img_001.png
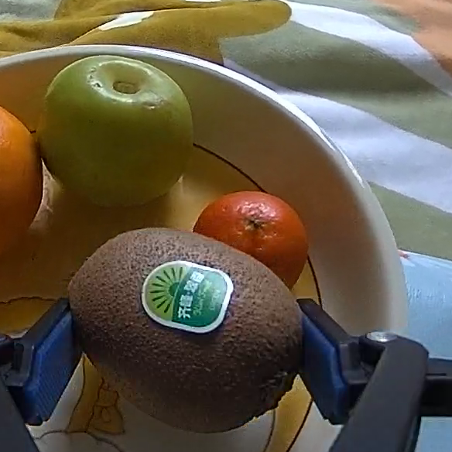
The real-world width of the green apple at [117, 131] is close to 5.2 cm.
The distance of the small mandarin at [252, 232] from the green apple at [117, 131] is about 5.1 cm.
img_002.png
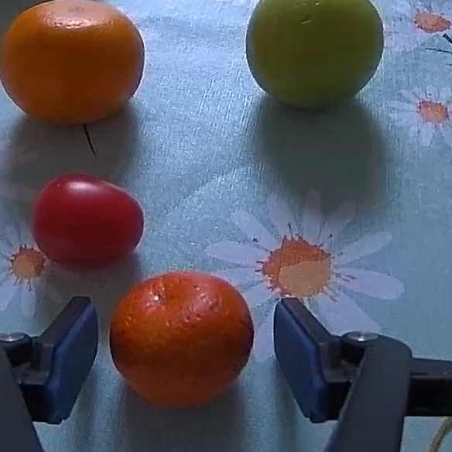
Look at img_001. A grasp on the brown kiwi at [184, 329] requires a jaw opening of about 5.4 cm.
